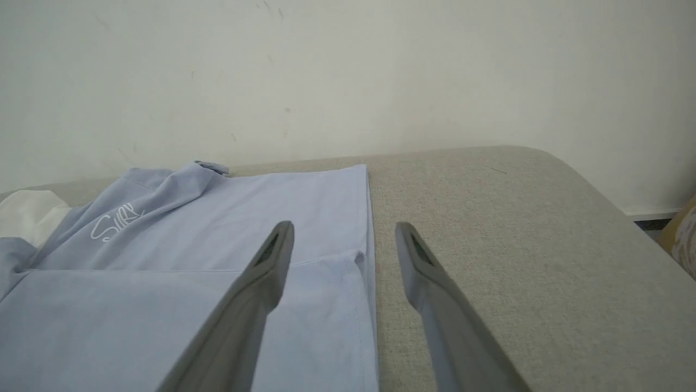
whether the point at (433,158) is farther from the viewer than the point at (447,143)
no

Tell me if the point at (322,227) is nearer to the camera than 0.1 m.
no

How far from the camera would you say the point at (513,51) is in meters? Leave out the unit.
0.426

whats closer to the camera the point at (341,294) or the point at (331,130)
point at (341,294)

What's the depth of the point at (121,156) in this frame in meters? Leave out the unit.
0.584

Determine the distance from the point at (121,156) to the point at (447,143). Report lengths in meters. Leave out the unit.
0.706

